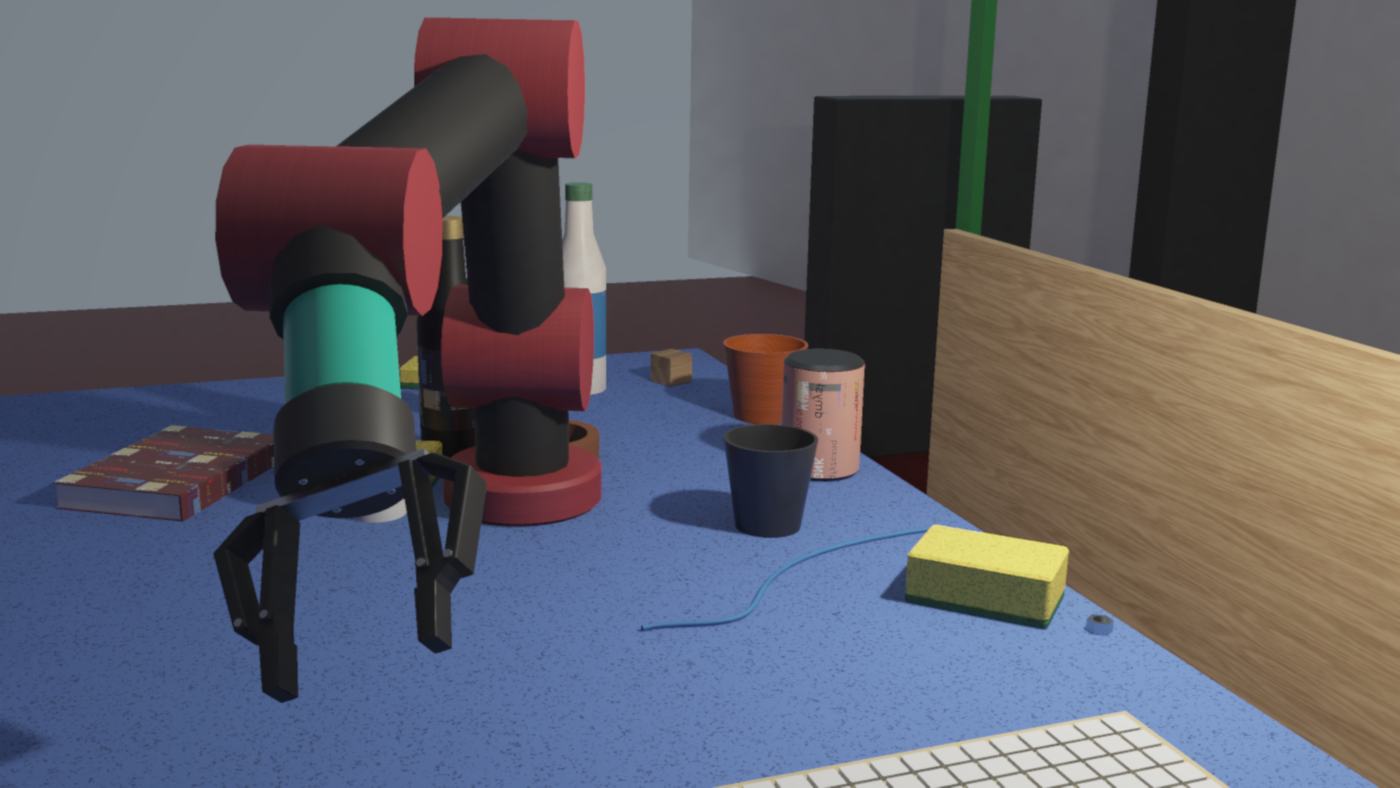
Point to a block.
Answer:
(671, 367)

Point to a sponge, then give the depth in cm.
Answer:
[987,576], 97.6 cm

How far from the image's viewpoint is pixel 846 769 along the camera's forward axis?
75.1 centimetres

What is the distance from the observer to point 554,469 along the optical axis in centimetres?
117.0

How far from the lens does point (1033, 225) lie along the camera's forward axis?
4757mm

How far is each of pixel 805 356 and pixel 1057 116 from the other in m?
3.620

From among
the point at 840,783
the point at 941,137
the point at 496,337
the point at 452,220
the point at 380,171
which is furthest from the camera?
the point at 941,137

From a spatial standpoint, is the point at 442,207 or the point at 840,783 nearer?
the point at 840,783

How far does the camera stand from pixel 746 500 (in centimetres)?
112.2

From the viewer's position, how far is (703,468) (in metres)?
1.299

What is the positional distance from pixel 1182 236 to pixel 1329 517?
1.303 meters

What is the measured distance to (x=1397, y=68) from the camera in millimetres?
3619

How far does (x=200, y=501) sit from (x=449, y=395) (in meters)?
0.233

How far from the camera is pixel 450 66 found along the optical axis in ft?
3.237

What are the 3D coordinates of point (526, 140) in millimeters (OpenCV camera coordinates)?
(-129, -189, 1026)

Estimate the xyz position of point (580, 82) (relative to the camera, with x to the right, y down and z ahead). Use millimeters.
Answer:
(-93, -242, 1072)

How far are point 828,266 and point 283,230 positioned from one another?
274.9 cm

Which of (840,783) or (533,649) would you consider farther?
(533,649)

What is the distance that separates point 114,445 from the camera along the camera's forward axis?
1.332 meters
